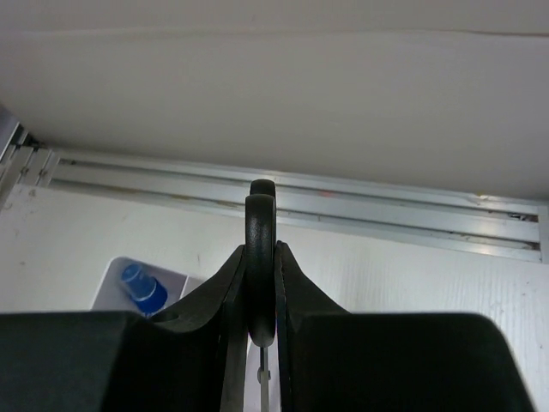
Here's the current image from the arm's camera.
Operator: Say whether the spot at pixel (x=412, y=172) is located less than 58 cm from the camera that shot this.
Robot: yes
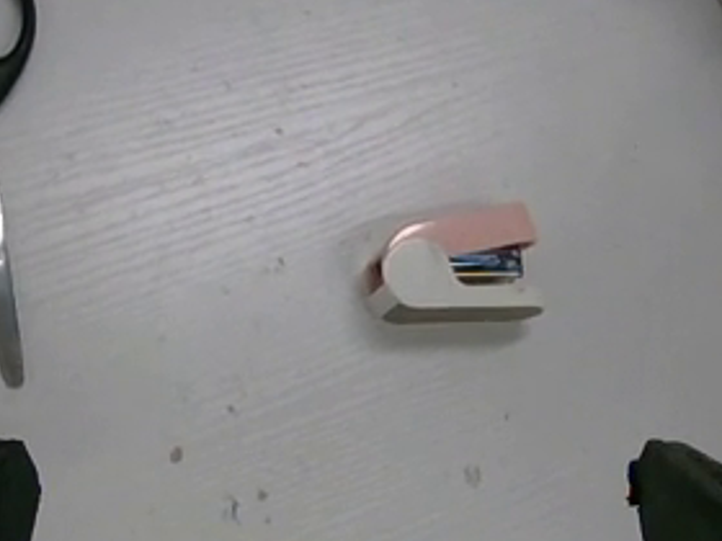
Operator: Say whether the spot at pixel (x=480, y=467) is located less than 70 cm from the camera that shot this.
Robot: yes
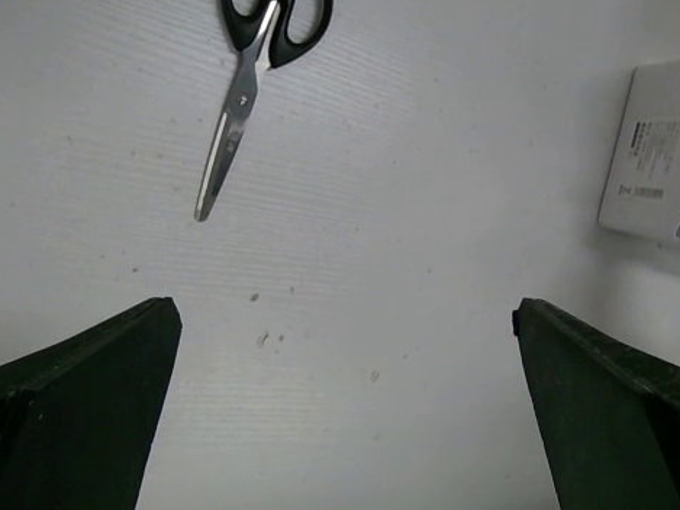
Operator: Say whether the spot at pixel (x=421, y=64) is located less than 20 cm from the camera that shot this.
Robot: no
